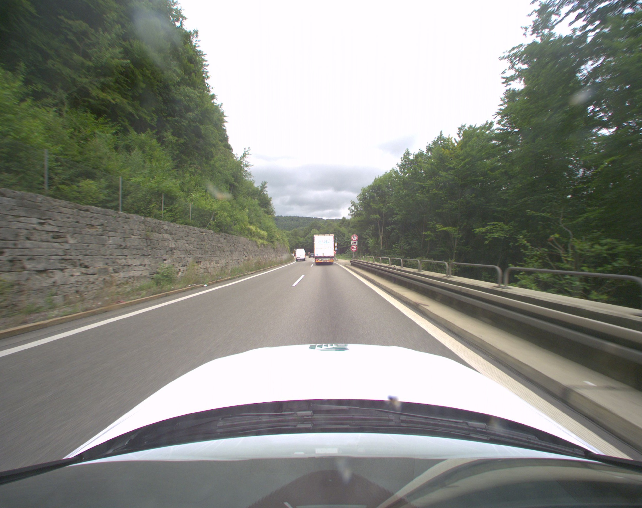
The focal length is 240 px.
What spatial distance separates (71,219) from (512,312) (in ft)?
37.8

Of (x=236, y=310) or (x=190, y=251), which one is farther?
(x=190, y=251)

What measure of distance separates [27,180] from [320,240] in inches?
955

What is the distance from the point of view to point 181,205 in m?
14.3

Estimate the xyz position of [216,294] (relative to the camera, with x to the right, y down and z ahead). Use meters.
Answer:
(-4.36, 1.64, 9.63)

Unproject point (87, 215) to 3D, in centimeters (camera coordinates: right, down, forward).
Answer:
(-781, -119, 788)

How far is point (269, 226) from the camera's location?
37.3 metres

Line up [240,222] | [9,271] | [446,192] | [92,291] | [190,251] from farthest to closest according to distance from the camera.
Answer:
[240,222], [446,192], [190,251], [92,291], [9,271]

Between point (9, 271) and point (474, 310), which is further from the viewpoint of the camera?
point (9, 271)

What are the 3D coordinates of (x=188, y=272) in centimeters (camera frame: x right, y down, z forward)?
(-653, 95, 1145)

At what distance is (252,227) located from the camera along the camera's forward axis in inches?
1115

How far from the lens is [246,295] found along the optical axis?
8978 mm

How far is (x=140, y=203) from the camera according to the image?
1088 centimetres

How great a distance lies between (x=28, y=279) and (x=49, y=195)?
9.74 ft

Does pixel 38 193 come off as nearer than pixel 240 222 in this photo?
Yes

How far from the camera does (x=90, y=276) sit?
24.5 feet

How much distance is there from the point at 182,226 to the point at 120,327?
30.7ft

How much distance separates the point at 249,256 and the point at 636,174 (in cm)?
2379

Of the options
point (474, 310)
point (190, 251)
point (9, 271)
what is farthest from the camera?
point (190, 251)

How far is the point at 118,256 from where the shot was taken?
8661mm

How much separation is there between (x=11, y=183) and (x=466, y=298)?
11.5 metres

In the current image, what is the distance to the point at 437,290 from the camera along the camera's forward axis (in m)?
6.38

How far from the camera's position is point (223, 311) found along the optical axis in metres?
6.56
